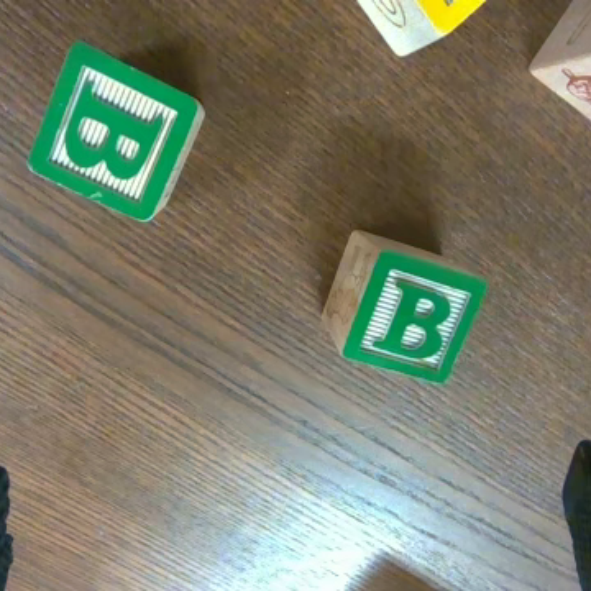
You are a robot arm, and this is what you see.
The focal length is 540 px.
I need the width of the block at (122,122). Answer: roughly 31 mm
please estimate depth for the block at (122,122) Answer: roughly 120 mm
